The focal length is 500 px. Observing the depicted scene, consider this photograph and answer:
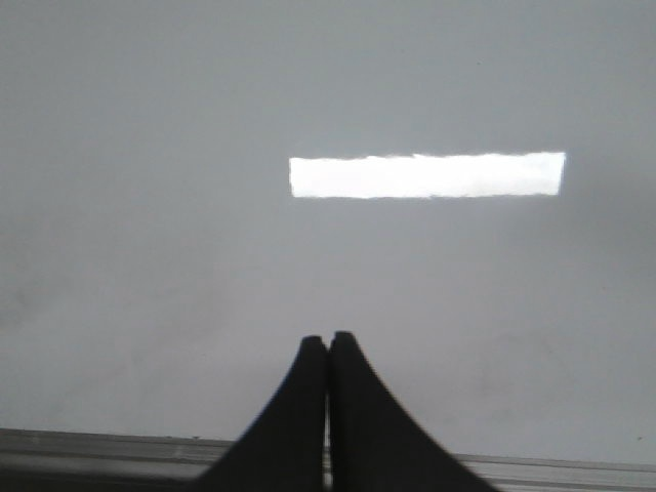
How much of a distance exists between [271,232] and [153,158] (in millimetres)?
90

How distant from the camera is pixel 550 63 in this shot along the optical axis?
0.303 meters

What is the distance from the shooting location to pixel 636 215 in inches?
10.54

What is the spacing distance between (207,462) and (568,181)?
0.238 m

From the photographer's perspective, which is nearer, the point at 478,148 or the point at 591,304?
the point at 591,304

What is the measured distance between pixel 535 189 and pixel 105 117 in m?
0.264

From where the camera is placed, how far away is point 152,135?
312 millimetres

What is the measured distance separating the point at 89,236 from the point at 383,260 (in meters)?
0.171

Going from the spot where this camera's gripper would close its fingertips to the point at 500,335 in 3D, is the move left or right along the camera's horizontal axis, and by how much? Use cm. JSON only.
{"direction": "right", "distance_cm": 8.4}

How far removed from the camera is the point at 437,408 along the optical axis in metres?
0.246

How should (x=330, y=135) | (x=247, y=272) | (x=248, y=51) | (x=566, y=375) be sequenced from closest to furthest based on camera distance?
(x=566, y=375), (x=247, y=272), (x=330, y=135), (x=248, y=51)

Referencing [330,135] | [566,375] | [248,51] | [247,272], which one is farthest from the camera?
[248,51]

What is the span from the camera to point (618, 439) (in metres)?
0.234

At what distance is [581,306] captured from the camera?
25.5 centimetres

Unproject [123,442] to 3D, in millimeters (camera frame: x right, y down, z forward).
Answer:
(-105, 104, 254)

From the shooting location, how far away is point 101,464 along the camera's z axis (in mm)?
249

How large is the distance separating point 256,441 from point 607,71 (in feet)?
1.017

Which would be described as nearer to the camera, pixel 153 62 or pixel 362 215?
pixel 362 215

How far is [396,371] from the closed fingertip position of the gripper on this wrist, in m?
0.145

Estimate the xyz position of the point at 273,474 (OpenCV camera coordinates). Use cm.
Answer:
(-0.8, 3.0, 6.5)

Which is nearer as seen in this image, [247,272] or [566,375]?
[566,375]

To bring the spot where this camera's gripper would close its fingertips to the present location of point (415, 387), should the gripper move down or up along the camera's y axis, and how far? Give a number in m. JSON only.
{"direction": "down", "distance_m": 0.044}

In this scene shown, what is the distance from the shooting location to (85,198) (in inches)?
11.91

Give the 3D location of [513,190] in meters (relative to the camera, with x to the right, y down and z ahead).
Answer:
(0.100, -0.025, 0.279)

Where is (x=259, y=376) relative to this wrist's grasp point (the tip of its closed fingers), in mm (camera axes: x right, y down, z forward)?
(-38, 41, 141)

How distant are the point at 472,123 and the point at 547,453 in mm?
178

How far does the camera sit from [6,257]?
295 millimetres
